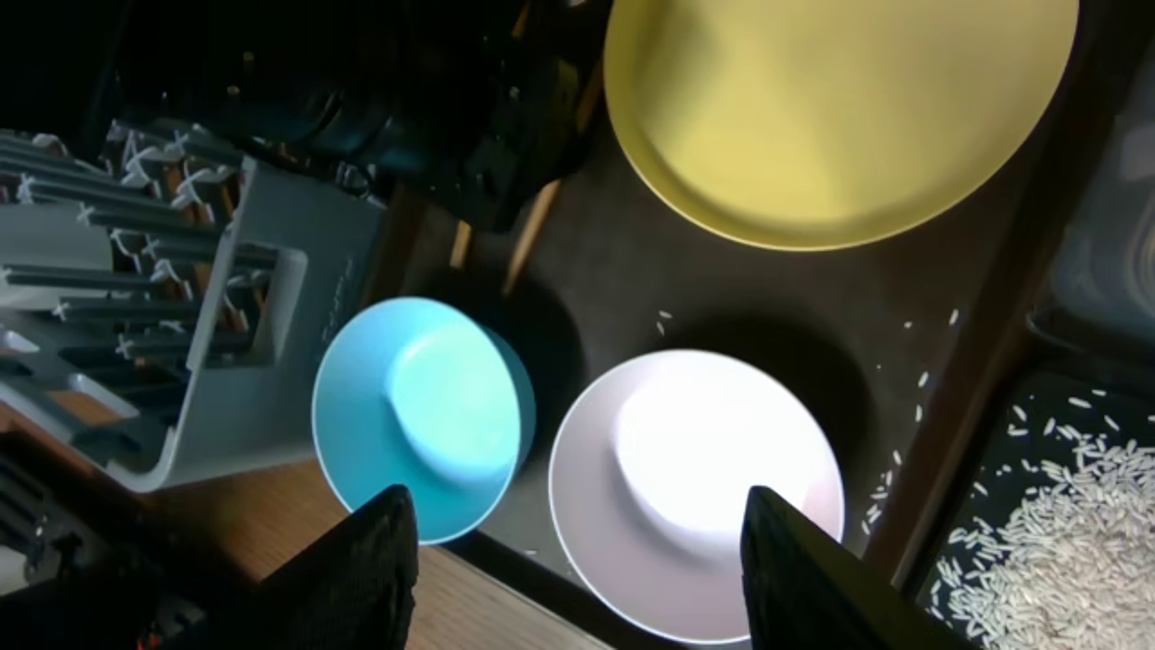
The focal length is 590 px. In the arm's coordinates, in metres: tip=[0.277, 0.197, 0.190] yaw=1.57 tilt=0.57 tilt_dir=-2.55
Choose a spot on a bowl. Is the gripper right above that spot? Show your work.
Bowl: at (688, 430)
Going straight down, the gripper lands at: (710, 411)
Offset right in the image ≈ -0.010 m
Offset up in the image ≈ -0.009 m
Image right, in the arm's axes = (cos(yaw), sin(yaw)) = (cos(1.57), sin(1.57)) = (0.001, 1.000)
Image up, in the arm's axes = (-sin(yaw), cos(yaw)) = (-1.000, 0.001)
Move = offset right × image right + offset up × image up = -0.010 × (0.001, 1.000) + (-0.009) × (-1.000, 0.001) = (0.009, -0.010) m
New position = tip + move = (0.277, 0.197) + (0.009, -0.010) = (0.286, 0.187) m
Length of the move = √(0.009² + (-0.010)²) = 0.013 m
Lined up (within 0.02 m)? 0.013 < 0.02, so yes
